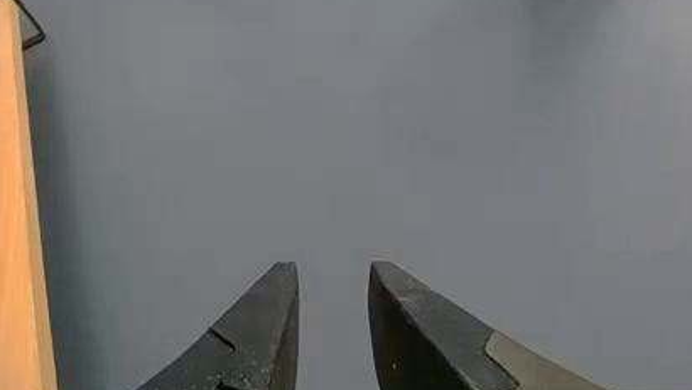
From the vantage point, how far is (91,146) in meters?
0.36

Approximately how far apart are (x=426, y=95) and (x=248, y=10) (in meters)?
0.17

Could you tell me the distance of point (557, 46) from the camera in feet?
1.05

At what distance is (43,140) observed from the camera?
381mm

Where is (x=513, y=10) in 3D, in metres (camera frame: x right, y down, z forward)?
(0.101, -0.112, 0.344)

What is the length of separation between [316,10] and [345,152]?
135 millimetres

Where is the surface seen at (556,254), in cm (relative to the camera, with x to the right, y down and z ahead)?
(9.2, 2.6, 25.2)

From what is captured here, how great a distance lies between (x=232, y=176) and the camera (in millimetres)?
321

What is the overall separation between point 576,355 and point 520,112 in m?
0.13

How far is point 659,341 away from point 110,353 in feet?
0.82

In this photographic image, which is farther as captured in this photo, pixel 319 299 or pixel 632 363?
pixel 319 299

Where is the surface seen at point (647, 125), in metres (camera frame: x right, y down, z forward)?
(0.145, -0.033, 0.279)

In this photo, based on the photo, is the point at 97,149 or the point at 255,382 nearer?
the point at 255,382

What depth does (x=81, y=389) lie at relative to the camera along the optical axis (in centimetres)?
26.4

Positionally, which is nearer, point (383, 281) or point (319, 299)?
point (383, 281)

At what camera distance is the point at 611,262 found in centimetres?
24.4

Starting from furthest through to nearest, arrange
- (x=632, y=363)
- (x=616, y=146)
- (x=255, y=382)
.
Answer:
(x=616, y=146) → (x=632, y=363) → (x=255, y=382)

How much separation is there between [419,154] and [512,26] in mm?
106

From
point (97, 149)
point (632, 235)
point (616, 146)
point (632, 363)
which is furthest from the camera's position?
point (97, 149)

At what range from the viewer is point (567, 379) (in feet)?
0.22

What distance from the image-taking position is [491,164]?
11.26 inches

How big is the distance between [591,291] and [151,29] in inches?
14.33

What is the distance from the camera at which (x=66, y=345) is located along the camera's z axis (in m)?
0.28
